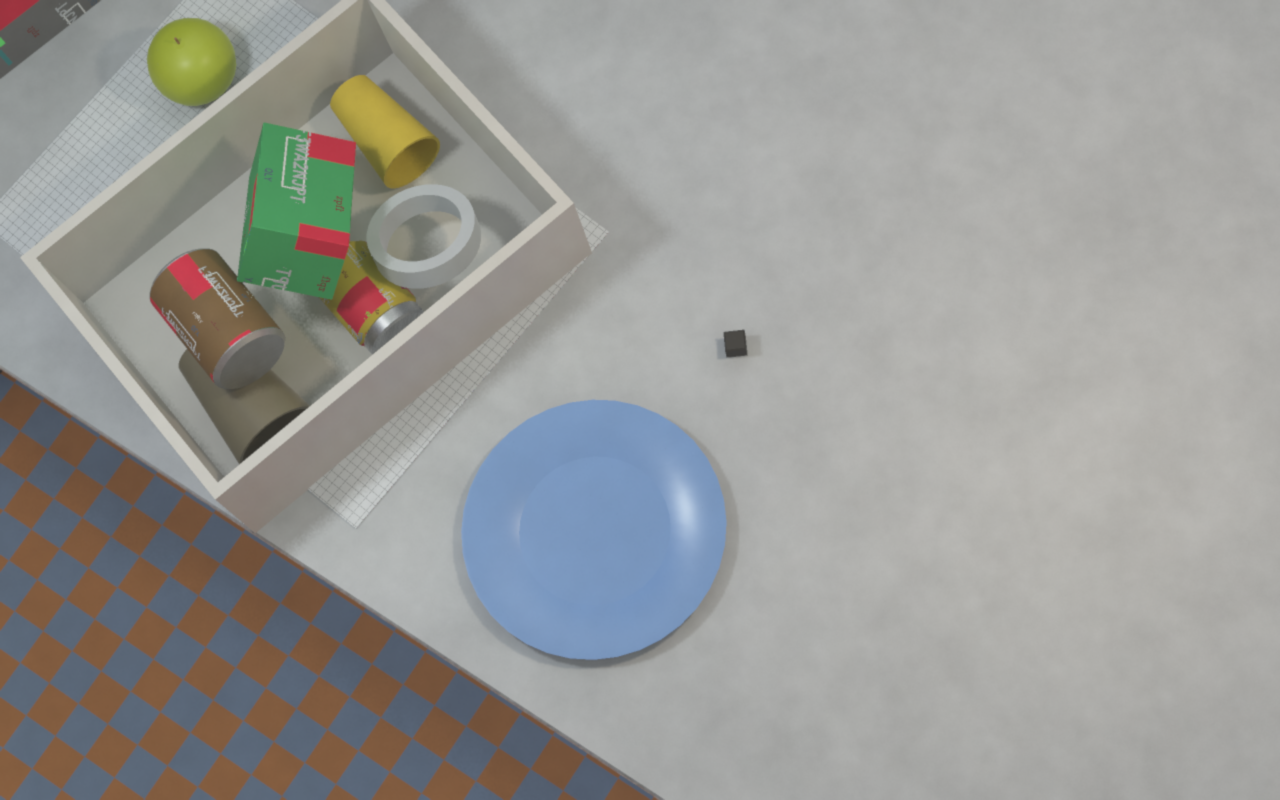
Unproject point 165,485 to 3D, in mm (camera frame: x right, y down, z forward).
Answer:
(-603, 109, 2711)

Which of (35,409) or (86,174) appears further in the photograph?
(35,409)

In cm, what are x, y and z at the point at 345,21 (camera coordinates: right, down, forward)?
(-27.0, -34.7, 195.6)

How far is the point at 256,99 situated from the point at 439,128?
0.582ft

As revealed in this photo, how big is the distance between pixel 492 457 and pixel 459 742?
2.486 ft

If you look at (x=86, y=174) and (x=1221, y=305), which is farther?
(x=86, y=174)

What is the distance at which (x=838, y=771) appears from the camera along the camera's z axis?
1.804m

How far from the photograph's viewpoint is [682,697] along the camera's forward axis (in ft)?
6.031

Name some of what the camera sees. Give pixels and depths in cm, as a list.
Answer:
- box [297, 211]: 184.5 cm

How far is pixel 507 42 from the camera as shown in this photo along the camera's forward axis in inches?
80.61

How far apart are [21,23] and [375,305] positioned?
48.0 centimetres

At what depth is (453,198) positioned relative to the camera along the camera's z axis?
75.74 inches

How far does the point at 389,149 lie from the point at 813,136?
39.2cm

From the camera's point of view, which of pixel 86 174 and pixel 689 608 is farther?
pixel 86 174

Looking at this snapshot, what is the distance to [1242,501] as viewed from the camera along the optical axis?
6.018ft

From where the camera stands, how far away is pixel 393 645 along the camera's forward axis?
2.614 m

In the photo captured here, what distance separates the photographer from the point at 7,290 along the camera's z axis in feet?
6.656

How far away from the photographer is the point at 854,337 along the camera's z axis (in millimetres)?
1919
